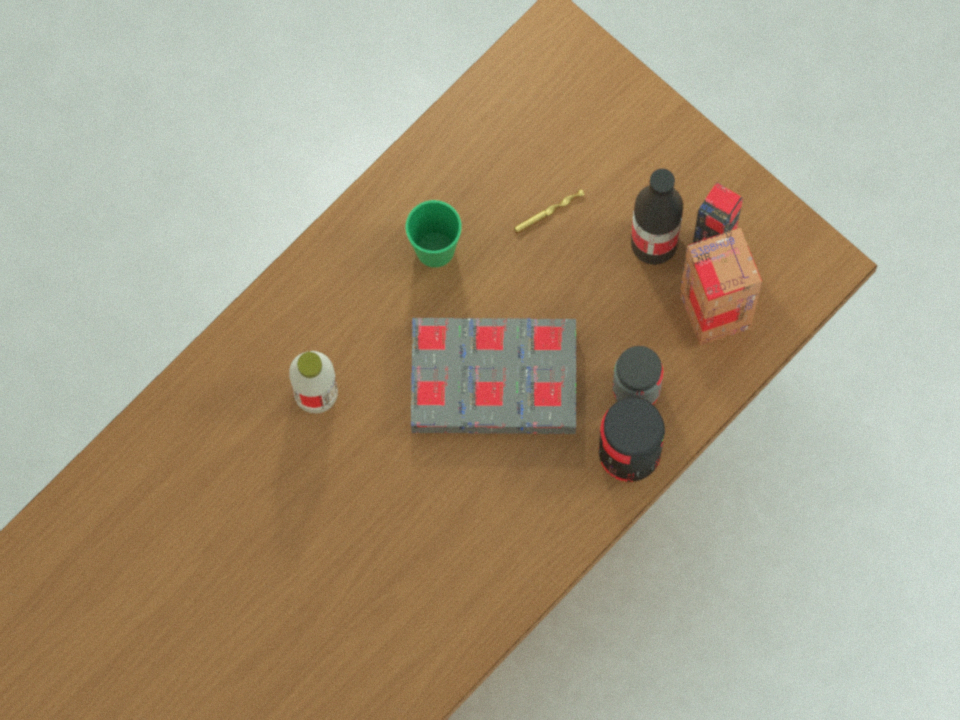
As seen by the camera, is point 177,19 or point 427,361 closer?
point 427,361

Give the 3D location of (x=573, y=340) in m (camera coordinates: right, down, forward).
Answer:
(0.116, -0.024, 3.927)

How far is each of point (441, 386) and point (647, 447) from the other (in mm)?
287

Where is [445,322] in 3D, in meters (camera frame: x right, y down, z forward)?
(-0.043, -0.047, 3.936)

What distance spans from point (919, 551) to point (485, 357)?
901 millimetres

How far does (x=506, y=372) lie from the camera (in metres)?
3.916

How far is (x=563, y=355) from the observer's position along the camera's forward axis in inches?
154.40

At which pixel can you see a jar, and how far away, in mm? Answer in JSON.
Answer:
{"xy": [638, 374], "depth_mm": 3849}

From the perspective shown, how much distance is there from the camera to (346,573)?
3879 mm

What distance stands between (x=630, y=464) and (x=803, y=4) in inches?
46.69

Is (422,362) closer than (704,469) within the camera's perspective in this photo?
Yes

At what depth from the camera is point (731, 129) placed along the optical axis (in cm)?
470.1

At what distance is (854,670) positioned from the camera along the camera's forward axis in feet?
14.649

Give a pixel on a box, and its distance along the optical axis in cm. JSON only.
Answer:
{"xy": [720, 286], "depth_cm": 377.9}

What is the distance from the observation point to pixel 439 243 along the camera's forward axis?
3995mm

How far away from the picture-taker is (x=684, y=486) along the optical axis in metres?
4.545

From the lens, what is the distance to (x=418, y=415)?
3.902 m

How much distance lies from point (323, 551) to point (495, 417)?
0.881 ft
